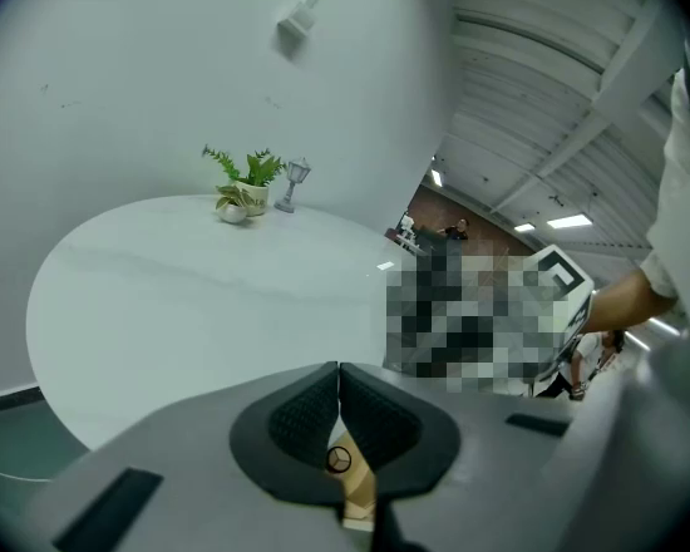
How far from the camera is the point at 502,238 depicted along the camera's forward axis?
4304mm

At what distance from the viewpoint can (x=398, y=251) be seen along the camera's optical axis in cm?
89.1

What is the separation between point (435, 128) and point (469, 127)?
1.465 metres

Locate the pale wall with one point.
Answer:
(126,62)

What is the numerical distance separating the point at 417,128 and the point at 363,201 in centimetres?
75.7

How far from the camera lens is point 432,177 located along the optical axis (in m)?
4.233

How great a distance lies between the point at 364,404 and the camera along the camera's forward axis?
0.082m

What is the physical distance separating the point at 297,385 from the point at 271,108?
710 millimetres

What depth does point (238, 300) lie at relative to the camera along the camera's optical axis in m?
0.214

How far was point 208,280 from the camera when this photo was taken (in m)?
0.214

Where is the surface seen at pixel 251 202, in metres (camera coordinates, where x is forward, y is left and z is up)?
(0.359, 0.198, 0.156)

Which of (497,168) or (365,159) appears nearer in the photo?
(365,159)

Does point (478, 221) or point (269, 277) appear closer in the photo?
point (269, 277)

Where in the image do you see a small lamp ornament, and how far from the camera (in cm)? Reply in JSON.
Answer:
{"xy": [297, 180], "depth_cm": 58.7}

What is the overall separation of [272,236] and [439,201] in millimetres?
5086

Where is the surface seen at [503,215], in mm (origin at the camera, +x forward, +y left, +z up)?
(4162, -4318, 1611)

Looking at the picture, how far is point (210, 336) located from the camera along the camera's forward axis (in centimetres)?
15.7

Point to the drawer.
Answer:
[359, 488]

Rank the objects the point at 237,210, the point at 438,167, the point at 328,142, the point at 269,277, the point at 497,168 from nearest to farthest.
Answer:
the point at 269,277
the point at 237,210
the point at 328,142
the point at 497,168
the point at 438,167

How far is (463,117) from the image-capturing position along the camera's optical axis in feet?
6.416
